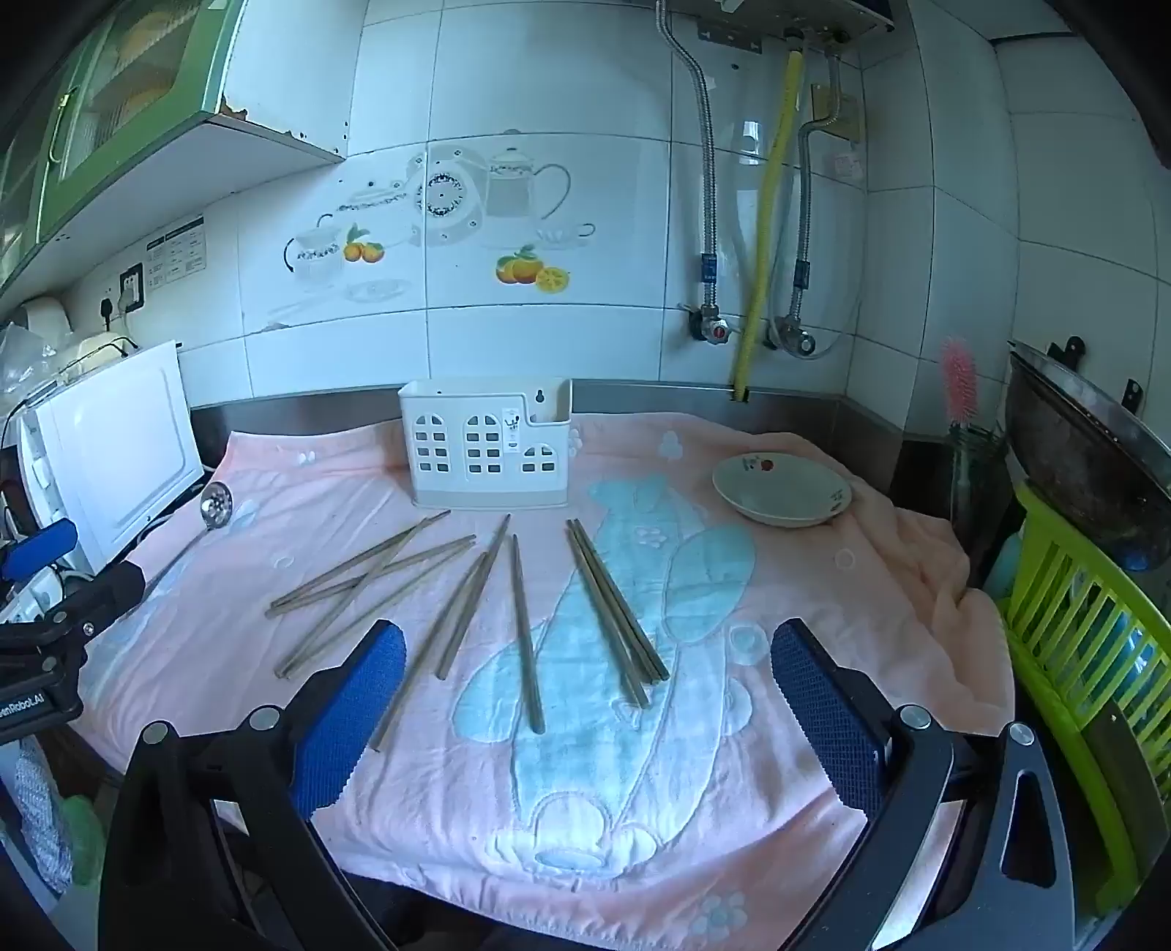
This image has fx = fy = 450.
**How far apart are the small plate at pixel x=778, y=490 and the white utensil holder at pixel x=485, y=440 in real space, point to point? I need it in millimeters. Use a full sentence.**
From the small plate at pixel x=778, y=490 to the white utensil holder at pixel x=485, y=440 it is 381 millimeters.

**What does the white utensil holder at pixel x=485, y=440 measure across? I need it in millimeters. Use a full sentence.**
The real-world width of the white utensil holder at pixel x=485, y=440 is close to 187 millimeters.

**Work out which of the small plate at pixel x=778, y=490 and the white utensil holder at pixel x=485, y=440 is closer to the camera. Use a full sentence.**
Between the small plate at pixel x=778, y=490 and the white utensil holder at pixel x=485, y=440, the one closer to the camera is the white utensil holder.

